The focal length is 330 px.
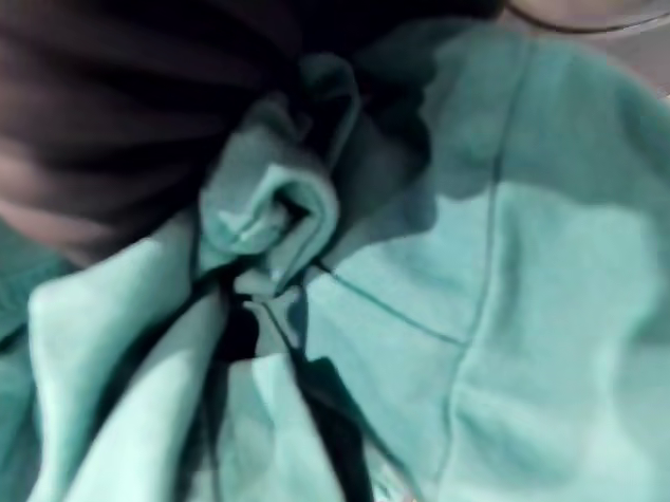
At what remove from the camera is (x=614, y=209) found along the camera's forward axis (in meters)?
0.08

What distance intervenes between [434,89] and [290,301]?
0.223 feet

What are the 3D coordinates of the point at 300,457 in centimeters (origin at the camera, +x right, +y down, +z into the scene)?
(-0.7, 4.2, 6.5)

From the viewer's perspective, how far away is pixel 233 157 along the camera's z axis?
0.07 m

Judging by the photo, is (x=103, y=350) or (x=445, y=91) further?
(x=445, y=91)

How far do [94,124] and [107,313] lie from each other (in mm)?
37

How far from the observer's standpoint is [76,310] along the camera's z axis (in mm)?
66

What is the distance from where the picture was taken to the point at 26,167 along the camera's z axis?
66mm

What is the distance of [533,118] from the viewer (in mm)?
88

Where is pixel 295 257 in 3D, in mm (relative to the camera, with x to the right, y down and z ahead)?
(-9, 2, 76)

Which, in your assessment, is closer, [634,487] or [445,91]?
[634,487]

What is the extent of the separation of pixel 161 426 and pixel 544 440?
0.08 meters

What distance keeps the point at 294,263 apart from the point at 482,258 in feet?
0.15

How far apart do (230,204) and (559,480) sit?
0.304 feet

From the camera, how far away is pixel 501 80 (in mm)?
90

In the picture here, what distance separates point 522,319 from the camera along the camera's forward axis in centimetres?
7.9

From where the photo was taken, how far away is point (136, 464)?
0.06 meters

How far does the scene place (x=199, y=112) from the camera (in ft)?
0.25

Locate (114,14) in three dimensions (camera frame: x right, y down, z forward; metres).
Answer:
(-0.042, -0.045, 0.065)

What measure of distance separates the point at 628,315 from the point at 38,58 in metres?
0.14
